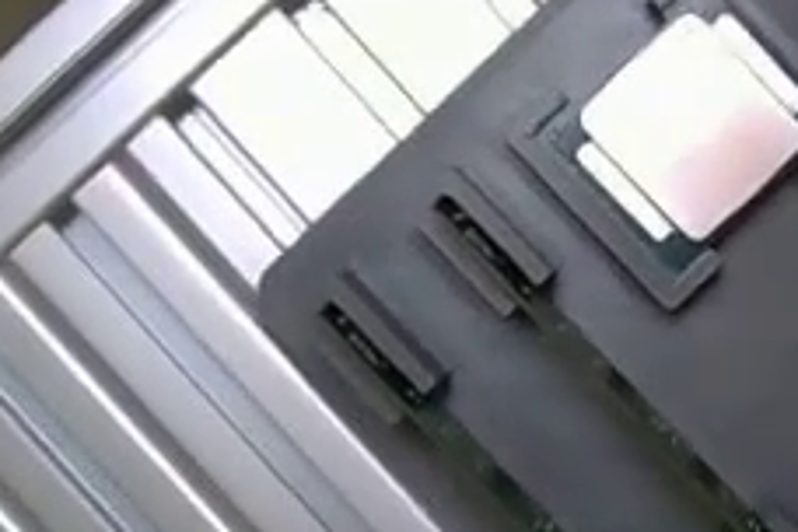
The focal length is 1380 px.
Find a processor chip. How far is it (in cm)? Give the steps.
Location: (694, 120)
Edge pixels: (619, 203), (765, 56)
Apparent span = √((765 - 619)² + (203 - 56)²) = 207 px
Real span ≈ 4.8 cm
Depth = focal length · real span / apparent span = 1380 · 4.8 / 207 = 32.0 cm
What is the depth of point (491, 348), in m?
0.336
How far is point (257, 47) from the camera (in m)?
0.342
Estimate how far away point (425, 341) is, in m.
0.336
